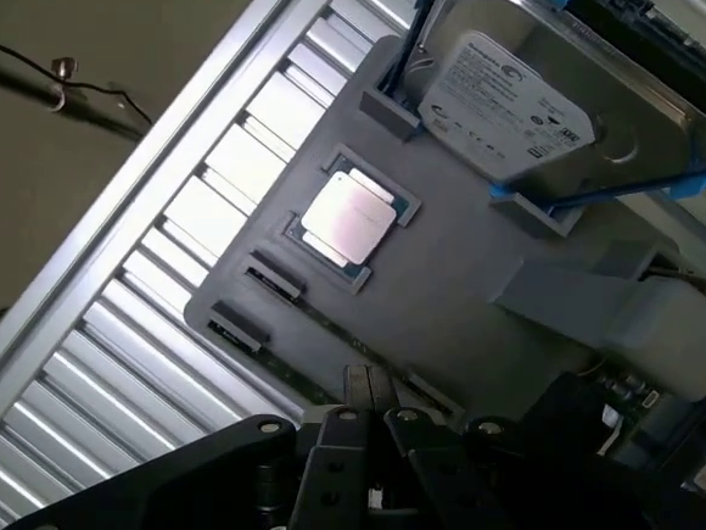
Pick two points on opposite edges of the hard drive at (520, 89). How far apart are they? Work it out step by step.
Physical span ~ 9.6 cm
Opposite edges: (427, 23), (649, 181)
Span in the image = sqrt((649 - 427)**2 + (181 - 23)**2) = 272 px
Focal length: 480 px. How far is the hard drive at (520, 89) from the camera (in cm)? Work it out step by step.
Distance = focal length * physical span / span in the image = 480 * 9.6 / 272 = 16.9 cm
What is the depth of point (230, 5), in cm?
109.1
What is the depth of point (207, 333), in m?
0.258
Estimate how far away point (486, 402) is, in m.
0.278
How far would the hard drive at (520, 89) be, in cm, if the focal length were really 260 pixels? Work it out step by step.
Distance = focal length * physical span / span in the image = 260 * 9.6 / 272 = 9.2 cm
